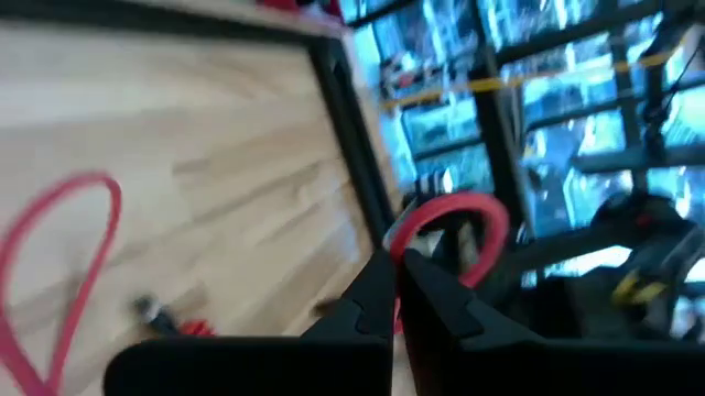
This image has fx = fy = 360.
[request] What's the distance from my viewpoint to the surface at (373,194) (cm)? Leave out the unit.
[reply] 52.8
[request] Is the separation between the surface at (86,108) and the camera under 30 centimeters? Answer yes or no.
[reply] Yes
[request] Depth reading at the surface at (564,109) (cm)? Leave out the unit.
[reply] 288.9
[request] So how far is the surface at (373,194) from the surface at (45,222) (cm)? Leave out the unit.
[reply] 39.1
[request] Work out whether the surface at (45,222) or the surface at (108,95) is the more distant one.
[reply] surface at (108,95)
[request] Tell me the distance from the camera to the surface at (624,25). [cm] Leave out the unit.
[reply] 74.3
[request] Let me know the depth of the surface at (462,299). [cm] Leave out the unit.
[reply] 6.9
